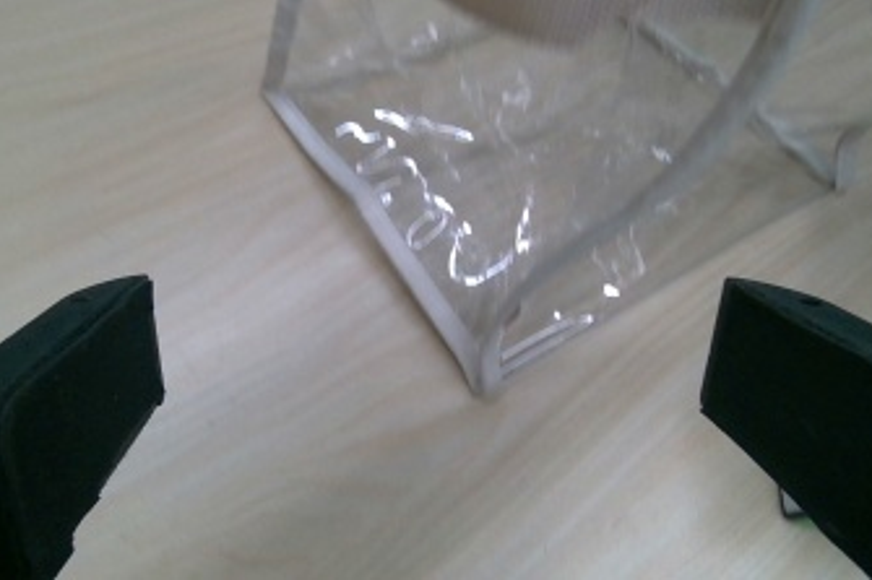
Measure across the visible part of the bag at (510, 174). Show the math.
Physical size ~ 29.5 cm
Endpoints: (329, 174), (844, 174)
Size in the image = 844 - 329 = 515 px
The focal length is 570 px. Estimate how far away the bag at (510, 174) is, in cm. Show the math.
Distance from the camera = focal length * physical size / size in the image = 570 * 29.5 / 515 = 32.7 cm
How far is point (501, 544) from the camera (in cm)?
20.7
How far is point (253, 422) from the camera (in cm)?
22.2
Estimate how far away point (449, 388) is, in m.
0.24
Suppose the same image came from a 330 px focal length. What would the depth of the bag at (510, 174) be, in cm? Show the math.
Distance from the camera = focal length * physical size / size in the image = 330 * 29.5 / 515 = 18.9 cm
